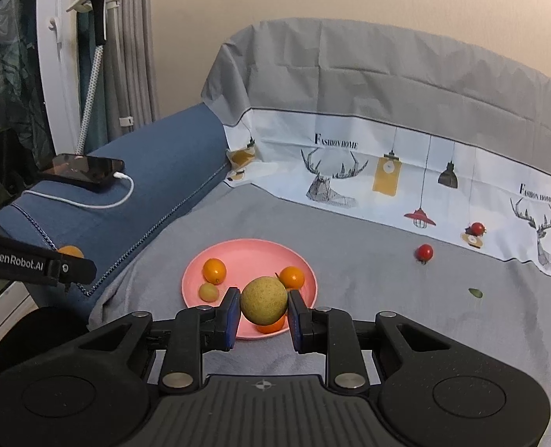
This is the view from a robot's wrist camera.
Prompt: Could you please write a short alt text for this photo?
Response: A black gripper holds a round yellow-green object above a pink plate on a grey surface.

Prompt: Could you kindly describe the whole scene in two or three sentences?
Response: A black gripper in the foreground holds a round yellow-green object over a pink plate with several round, fruit-like items on it. The plate rests on a grey surface, with a few small red items farther back on the right. Behind them are a white cloth printed with antlered deer heads and a grey cloth, and a padded blue surface is on the left.

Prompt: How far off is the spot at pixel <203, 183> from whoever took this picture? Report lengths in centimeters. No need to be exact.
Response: About 65cm

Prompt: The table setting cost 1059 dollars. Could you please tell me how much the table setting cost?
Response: 1059 dollars

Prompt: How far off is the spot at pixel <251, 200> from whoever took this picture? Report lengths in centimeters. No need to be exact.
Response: About 65cm

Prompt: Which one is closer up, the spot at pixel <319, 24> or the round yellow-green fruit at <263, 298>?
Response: The round yellow-green fruit at <263, 298>

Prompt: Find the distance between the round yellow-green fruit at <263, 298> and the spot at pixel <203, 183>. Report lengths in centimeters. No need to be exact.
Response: About 55cm

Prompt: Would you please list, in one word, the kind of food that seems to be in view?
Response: Fruit

